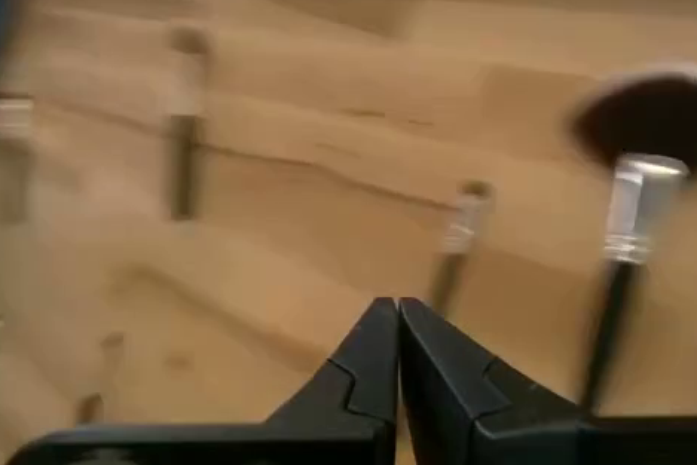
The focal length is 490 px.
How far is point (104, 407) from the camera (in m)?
0.348
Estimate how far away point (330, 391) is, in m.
0.065
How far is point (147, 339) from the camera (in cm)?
33.4
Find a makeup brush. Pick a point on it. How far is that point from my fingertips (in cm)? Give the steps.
Where the fingertips would meet: at (404, 321), depth ≈ 10.9 cm
Makeup brush: at (187, 42), depth ≈ 34.9 cm
Ahead = object depth - fingertip depth = 34.9 - 10.9 = 24.0 cm
Right of the fingertips ≈ -13.4 cm
Down from the fingertips ≈ -16.1 cm
Distance = sqrt(ahead^2 + right^2 + down^2) = sqrt(24.0^2 + (-13.4)^2 + (-16.1)^2) = 31.9 cm
